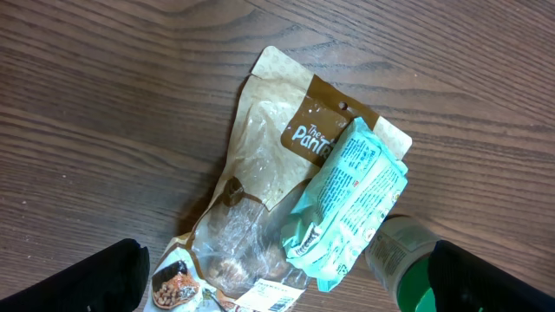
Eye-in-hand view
Query: How long is the teal packet in reality? Use a full sentence.
Result: Judging from the image, the teal packet is about 11.6 centimetres long.
Query: How much is the width of the teal packet? Use a full sentence.
Result: To grasp the teal packet, the gripper must open about 6.7 centimetres.
Query: Any idea how far the teal packet at (343, 206) is from the brown snack pouch at (224, 268)? Use a full sentence.
Result: The vector from the teal packet at (343, 206) to the brown snack pouch at (224, 268) has a length of 10.7 centimetres.
Query: Camera distance of the brown snack pouch? Use a full sentence.
Result: The depth of the brown snack pouch is 22.5 centimetres.
